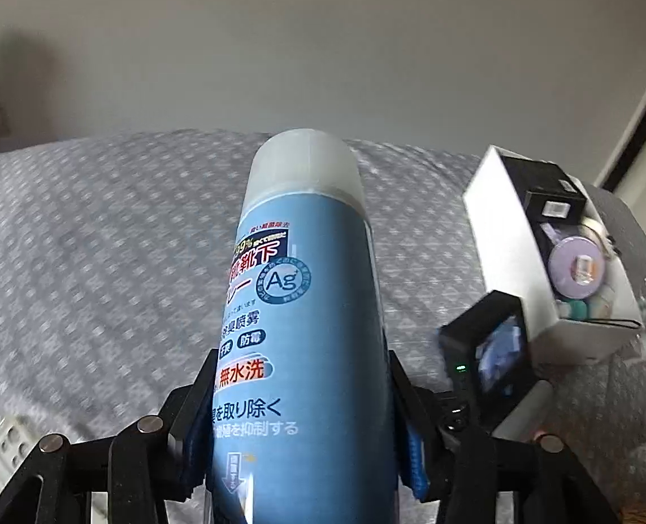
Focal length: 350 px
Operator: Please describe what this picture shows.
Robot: A black gripper holds a light blue can with a white cap above a grey patterned fabric surface, with an open white box of assorted items to the right.
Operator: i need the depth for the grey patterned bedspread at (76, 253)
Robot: 13.8 inches
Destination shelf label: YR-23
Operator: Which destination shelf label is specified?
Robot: The specified destination shelf label is YR-23.
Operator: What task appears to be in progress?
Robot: Gripping and holding a canister
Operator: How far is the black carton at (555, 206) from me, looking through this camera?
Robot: 14.9 inches
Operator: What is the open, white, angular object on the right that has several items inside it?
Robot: A white box
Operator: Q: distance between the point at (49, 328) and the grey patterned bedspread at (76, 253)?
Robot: 4.2 inches
